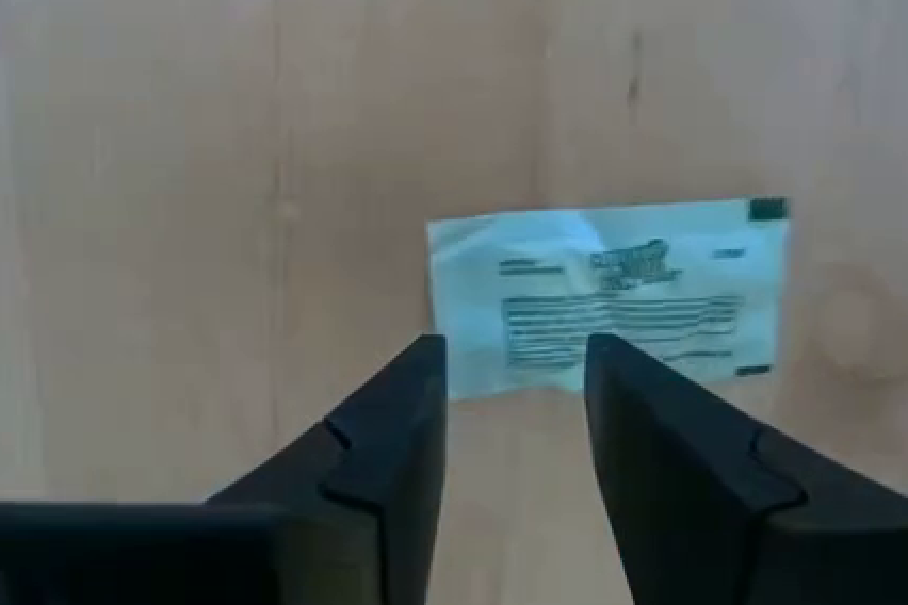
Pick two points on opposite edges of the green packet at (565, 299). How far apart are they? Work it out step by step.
Physical size ≈ 6.5 cm
Edges: (434, 308), (783, 286)
Size in the image = √((783 − 434)² + (308 − 286)²) = 350 px
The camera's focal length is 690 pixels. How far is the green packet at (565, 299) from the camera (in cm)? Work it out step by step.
Depth = focal length × physical size ÷ size in the image = 690 × 6.5 ÷ 350 = 12.8 cm
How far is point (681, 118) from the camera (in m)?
0.122
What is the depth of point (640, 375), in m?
0.087
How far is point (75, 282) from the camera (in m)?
0.131
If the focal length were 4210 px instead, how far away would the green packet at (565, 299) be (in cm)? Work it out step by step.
Depth = focal length × physical size ÷ size in the image = 4210 × 6.5 ÷ 350 = 78.2 cm
